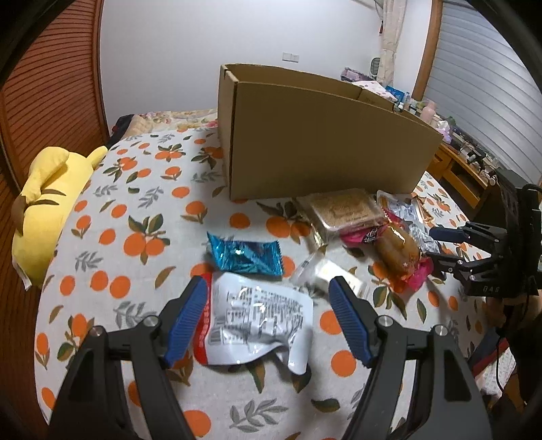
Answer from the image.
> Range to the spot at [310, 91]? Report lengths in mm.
143
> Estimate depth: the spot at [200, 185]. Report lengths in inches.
9.1
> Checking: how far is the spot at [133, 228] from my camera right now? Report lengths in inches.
6.9
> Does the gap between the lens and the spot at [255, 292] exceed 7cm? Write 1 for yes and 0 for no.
1
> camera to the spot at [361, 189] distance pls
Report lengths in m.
0.233
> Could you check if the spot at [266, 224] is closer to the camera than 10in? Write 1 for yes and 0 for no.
1
